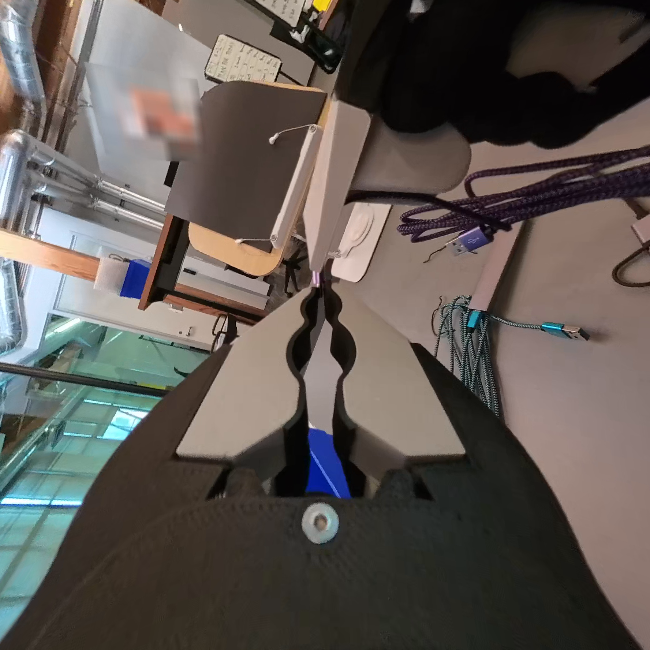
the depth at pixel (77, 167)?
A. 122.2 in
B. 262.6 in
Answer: A
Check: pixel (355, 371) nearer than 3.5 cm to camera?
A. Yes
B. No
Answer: B
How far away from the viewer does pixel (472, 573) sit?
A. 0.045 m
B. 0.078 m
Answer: A
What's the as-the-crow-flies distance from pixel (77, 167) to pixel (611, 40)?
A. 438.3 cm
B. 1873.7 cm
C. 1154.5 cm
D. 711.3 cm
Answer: A
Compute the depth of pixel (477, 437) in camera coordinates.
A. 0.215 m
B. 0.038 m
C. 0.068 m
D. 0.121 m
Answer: C
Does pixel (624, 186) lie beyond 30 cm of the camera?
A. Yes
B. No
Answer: B
